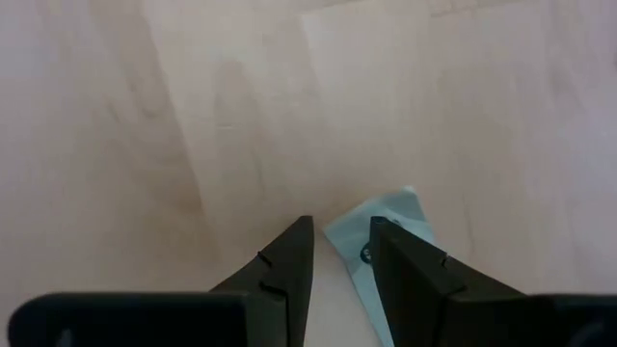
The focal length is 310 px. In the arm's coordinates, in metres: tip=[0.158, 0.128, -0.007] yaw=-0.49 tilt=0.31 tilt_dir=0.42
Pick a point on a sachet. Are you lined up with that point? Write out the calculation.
Sachet: at (336, 234)
Where the gripper would land: (332, 220)
Offset right in the picture ≈ 0.001 m
Offset up in the picture ≈ -0.005 m
Picture right, in the arm's axes = (cos(yaw), sin(yaw)) = (cos(-0.49), sin(-0.49)) = (0.882, -0.471)
Picture up, in the arm's axes = (-sin(yaw), cos(yaw)) = (0.471, 0.882)
Move = offset right · picture right + offset up · picture up = 0.001 · (0.882, -0.471) + (-0.005) · (0.471, 0.882) = (-0.001, -0.005) m
Target = tip + move = (0.158, 0.128) + (-0.001, -0.005) = (0.157, 0.123) m
Length of the move = √((-0.001)² + (-0.005)²) = 0.005 m
Lined up (within 0.02 m)? 0.005 < 0.02, so yes
